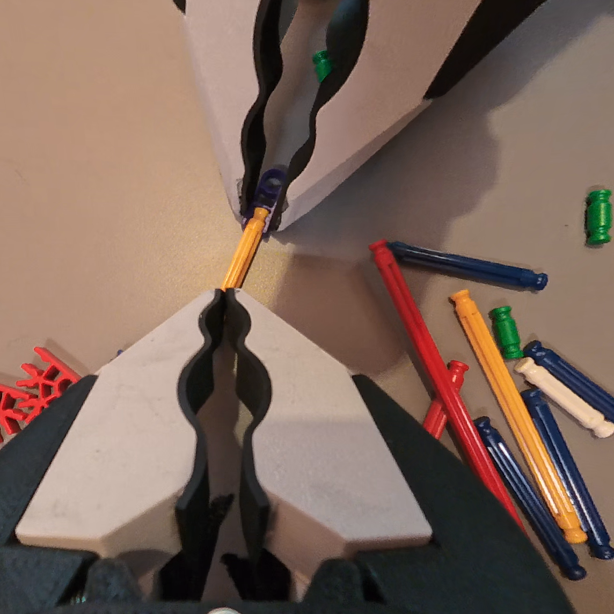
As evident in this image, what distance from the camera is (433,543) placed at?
0.07m

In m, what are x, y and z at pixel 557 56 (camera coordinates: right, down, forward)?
(0.086, -0.088, 0.182)

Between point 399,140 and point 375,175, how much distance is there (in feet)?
0.05

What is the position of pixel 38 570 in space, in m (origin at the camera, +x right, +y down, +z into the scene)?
(-0.037, 0.036, 0.051)

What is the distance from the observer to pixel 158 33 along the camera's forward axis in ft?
0.56

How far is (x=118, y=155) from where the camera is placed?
162mm

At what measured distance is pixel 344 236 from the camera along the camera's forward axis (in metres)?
0.16

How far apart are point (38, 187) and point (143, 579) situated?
15.2 centimetres

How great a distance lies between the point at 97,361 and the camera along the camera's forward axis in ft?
0.49

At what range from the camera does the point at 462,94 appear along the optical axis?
177 millimetres

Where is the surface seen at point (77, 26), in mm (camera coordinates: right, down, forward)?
(-93, -112, 169)

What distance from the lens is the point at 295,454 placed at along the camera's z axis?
0.08m

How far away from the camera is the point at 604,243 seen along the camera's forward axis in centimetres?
17.2

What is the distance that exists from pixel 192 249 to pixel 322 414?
0.10m

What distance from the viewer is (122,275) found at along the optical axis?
0.15 meters
